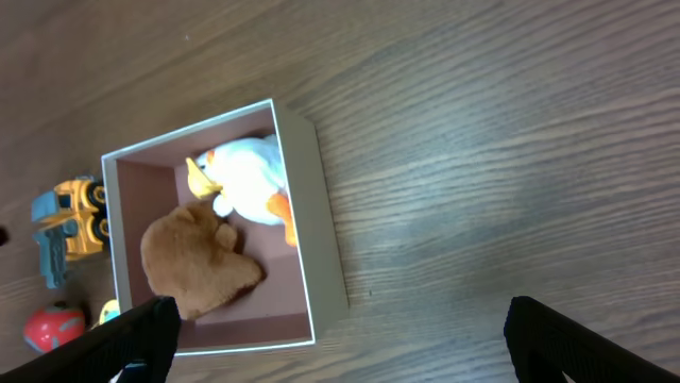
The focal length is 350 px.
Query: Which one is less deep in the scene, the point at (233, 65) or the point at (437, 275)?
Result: The point at (437, 275).
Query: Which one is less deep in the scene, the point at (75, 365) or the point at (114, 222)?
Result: The point at (75, 365).
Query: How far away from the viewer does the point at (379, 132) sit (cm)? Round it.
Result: Around 34 cm.
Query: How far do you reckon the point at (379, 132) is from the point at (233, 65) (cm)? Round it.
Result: Around 19 cm.
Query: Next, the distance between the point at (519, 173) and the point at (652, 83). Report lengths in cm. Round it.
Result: Around 12 cm.
